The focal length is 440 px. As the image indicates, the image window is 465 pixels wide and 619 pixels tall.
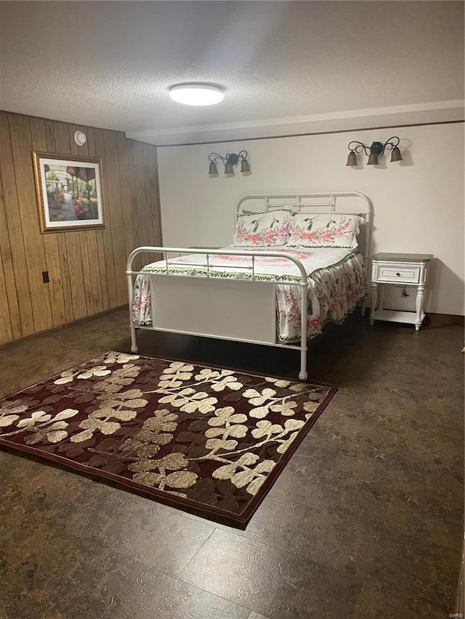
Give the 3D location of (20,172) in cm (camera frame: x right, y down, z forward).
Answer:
(-190, -123, 397)

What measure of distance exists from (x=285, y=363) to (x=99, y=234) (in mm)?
2682

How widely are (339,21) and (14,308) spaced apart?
345cm

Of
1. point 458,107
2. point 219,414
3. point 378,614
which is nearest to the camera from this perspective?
point 378,614

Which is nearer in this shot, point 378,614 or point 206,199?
point 378,614

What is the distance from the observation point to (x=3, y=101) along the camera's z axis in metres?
3.42

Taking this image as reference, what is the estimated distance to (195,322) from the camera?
11.4 feet

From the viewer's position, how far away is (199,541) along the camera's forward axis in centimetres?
172

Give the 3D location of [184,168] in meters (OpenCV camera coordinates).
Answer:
(-0.61, -1.78, 5.59)

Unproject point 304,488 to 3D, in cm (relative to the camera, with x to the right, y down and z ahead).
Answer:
(33, 81, 201)

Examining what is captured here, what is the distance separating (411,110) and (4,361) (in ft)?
13.1

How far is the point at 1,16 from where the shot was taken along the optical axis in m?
1.89

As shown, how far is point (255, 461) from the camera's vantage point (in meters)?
2.21

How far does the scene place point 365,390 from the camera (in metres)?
2.98

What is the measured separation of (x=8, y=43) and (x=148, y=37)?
0.72 m

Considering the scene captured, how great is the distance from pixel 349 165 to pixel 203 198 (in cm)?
182

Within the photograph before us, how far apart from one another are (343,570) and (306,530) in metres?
0.23

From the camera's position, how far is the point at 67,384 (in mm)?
3145

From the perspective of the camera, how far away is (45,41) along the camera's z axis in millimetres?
2184

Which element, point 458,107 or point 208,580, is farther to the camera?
point 458,107

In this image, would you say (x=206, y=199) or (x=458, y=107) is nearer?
(x=458, y=107)

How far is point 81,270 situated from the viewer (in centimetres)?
471

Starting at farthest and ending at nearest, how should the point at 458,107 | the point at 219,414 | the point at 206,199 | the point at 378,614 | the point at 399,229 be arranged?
the point at 206,199 → the point at 399,229 → the point at 458,107 → the point at 219,414 → the point at 378,614
